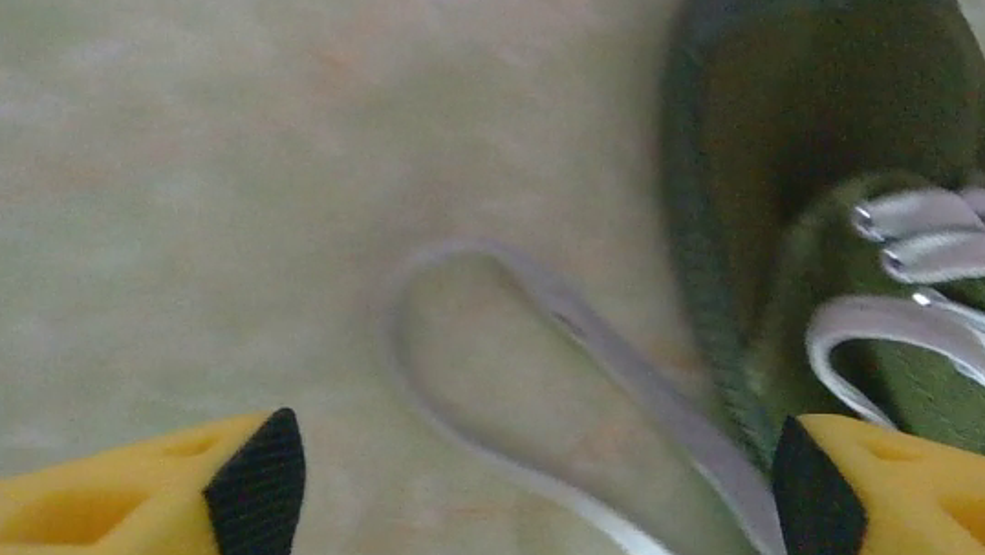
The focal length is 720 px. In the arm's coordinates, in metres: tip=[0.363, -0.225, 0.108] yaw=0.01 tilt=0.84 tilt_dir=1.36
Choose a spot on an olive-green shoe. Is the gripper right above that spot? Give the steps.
Olive-green shoe: pixel (870, 270)
Spot straight below the gripper: (454, 403)
Error right in the image ≈ 0.086 m
Error up in the image ≈ 0.029 m
Image right, in the arm's axes = (cos(yaw), sin(yaw)) = (cos(0.01), sin(0.01)) = (1.000, 0.010)
Image up, in the arm's axes = (-sin(yaw), cos(yaw)) = (-0.010, 1.000)
Move = error right × image right + error up × image up = 0.086 × (1.000, 0.010) + 0.029 × (-0.010, 1.000) = (0.086, 0.030) m
New position = tip + move = (0.363, -0.225) + (0.086, 0.030) = (0.449, -0.195) m
Length of the move = √(0.086² + 0.030²) = 0.091 m
Lined up (within 0.02 m)? 0.091 ≥ 0.02, so no
